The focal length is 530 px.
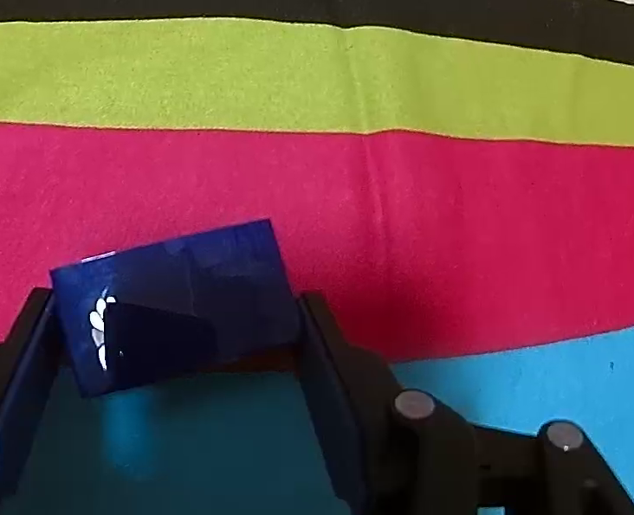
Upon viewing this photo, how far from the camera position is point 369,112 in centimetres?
16.0

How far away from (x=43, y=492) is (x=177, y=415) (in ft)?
0.124

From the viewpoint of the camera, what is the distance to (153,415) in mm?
119

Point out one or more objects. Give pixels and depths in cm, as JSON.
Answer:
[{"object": "striped cloth", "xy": [257, 71], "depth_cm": 15.6}, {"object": "blue box", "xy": [179, 306], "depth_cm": 10.2}]

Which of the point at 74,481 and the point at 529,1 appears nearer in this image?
the point at 74,481

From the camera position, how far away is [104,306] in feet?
0.319

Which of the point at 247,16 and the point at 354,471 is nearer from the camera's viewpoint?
the point at 354,471

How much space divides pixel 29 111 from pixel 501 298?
0.486 feet

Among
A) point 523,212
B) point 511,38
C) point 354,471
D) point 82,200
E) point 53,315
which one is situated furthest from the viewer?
point 511,38

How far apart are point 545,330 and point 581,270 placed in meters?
0.026

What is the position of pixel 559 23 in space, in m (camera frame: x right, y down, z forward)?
(0.111, -0.092, 0.199)

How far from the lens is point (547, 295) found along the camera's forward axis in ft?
0.501

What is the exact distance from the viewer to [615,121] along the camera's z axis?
0.186m

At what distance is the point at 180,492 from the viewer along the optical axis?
115 millimetres

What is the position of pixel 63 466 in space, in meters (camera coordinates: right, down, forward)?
(-0.056, 0.052, 0.110)

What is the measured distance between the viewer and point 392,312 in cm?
14.0

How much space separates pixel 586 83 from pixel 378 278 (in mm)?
127

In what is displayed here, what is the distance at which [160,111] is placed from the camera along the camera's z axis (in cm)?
14.4
